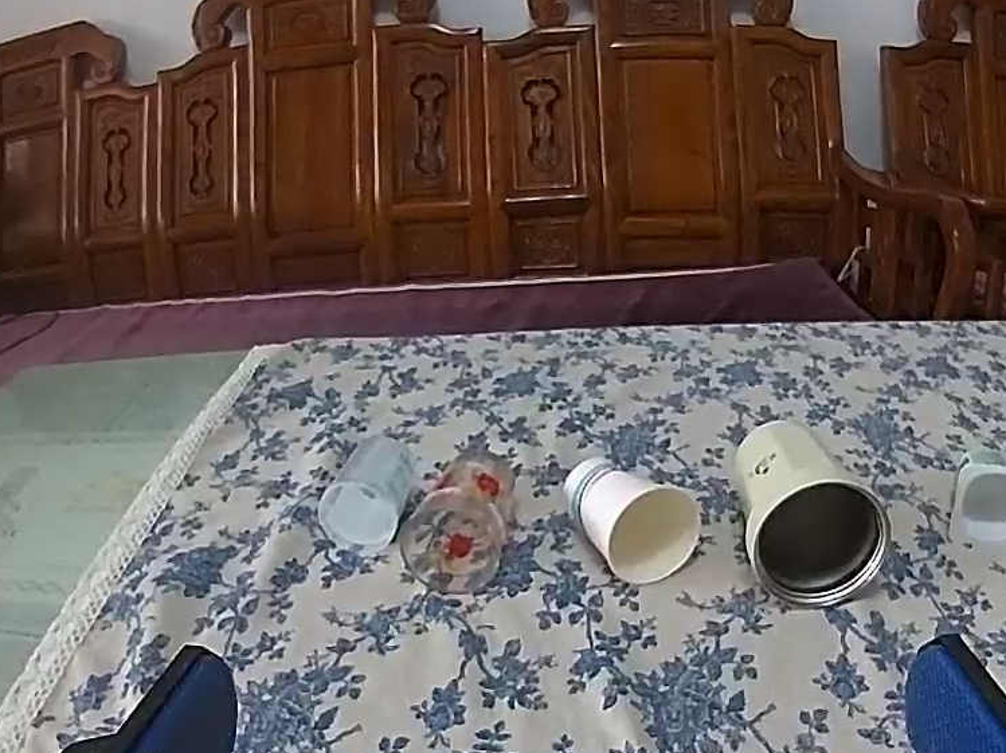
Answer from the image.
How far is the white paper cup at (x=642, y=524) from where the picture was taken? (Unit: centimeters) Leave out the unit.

53.1

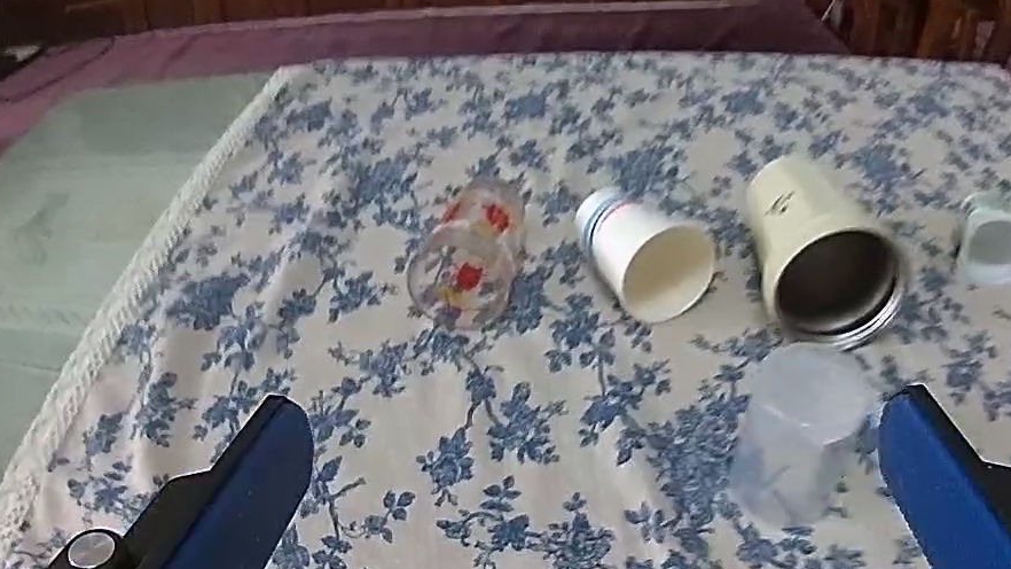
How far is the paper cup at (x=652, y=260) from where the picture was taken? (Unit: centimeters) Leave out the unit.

43.6

